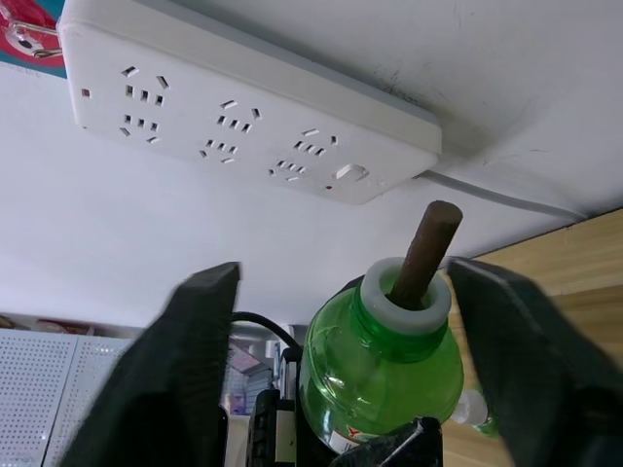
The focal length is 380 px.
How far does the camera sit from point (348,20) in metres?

approximately 0.171 metres

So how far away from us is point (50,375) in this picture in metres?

approximately 1.036 metres

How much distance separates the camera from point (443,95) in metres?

approximately 0.212 metres

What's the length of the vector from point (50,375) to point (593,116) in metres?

approximately 1.299 metres

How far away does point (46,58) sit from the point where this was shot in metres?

approximately 0.181 metres

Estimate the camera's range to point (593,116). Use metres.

approximately 0.216 metres

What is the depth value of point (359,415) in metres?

approximately 0.101 metres

